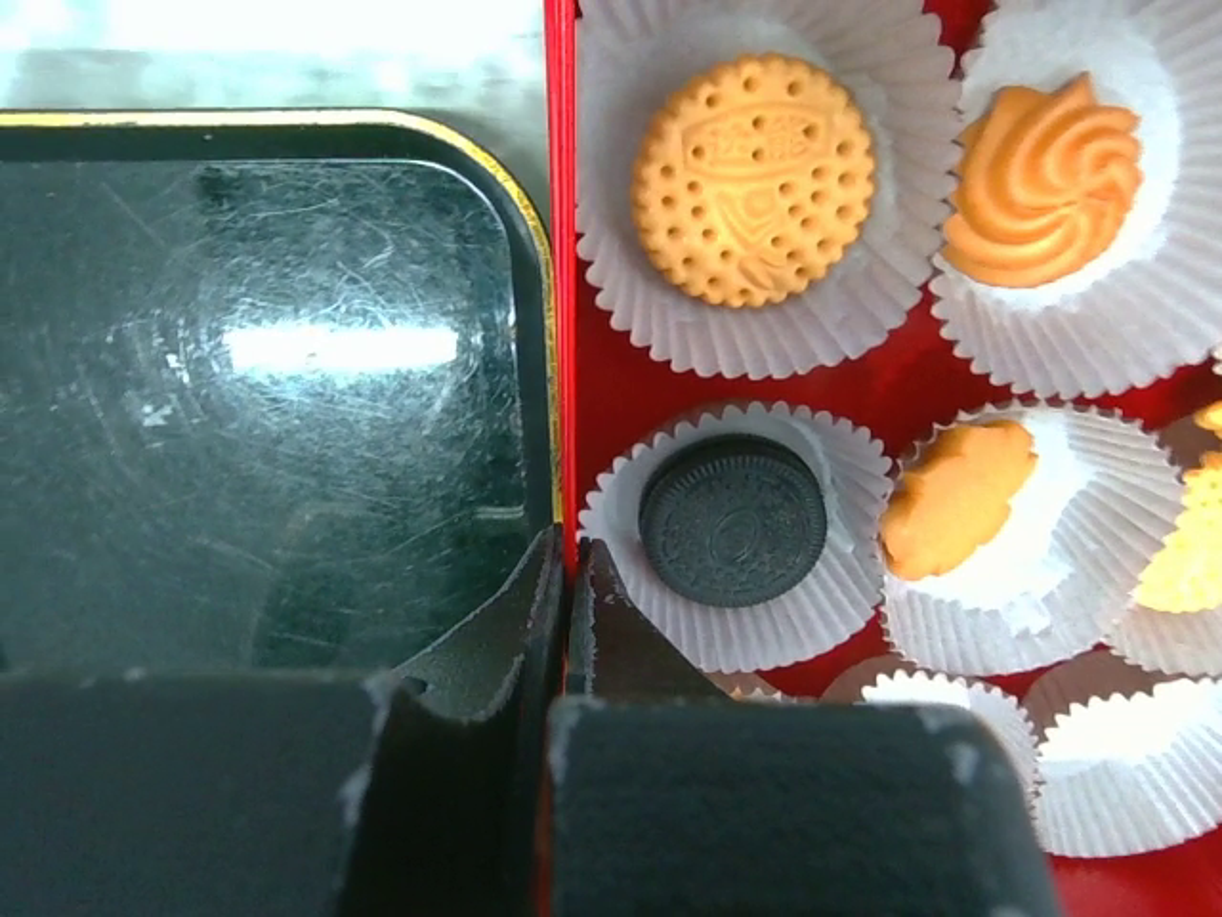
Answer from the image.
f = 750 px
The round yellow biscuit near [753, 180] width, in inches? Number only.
1.8
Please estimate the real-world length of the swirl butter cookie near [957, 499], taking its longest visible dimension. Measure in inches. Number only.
1.7
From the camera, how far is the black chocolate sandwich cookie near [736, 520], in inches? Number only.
6.5
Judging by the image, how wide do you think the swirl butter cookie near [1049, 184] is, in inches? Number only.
1.4
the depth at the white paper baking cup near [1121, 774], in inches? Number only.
8.2
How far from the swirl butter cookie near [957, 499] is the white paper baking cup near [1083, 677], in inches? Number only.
3.1
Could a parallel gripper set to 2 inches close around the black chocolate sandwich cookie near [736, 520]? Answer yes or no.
yes
